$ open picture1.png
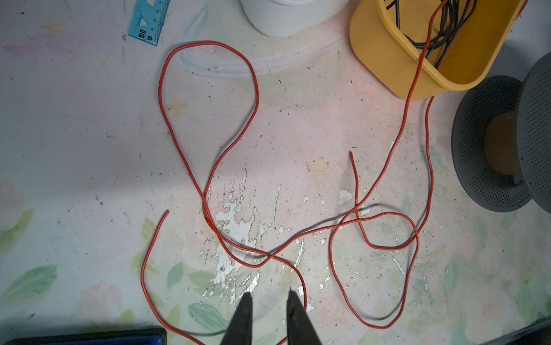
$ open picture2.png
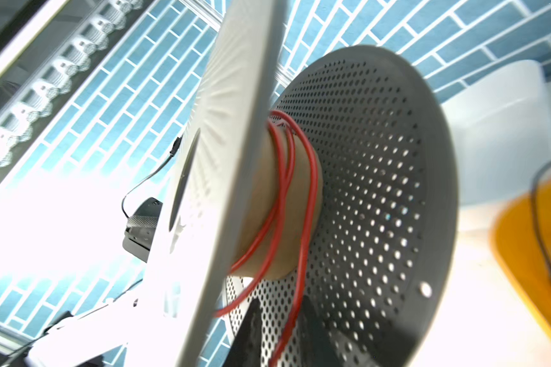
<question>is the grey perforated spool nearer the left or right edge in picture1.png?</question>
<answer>Right</answer>
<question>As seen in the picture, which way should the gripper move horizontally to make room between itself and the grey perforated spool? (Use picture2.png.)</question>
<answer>Left</answer>
